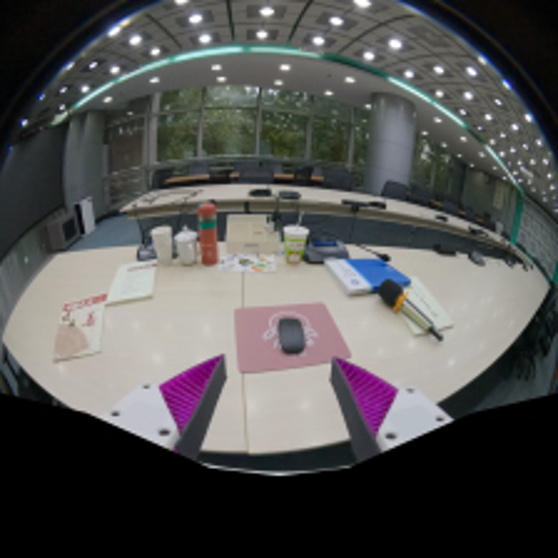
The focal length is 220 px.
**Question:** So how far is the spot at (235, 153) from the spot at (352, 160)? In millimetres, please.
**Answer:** Approximately 3148 mm.

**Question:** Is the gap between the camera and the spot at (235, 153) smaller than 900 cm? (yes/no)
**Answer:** Yes.

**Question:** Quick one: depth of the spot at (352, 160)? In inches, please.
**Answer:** Approximately 203.3 in.

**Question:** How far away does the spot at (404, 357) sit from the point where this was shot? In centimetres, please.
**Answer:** Approximately 45.9 cm.

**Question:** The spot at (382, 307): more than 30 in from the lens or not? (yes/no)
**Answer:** No.

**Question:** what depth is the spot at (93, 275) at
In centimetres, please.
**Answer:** Approximately 65.9 cm.

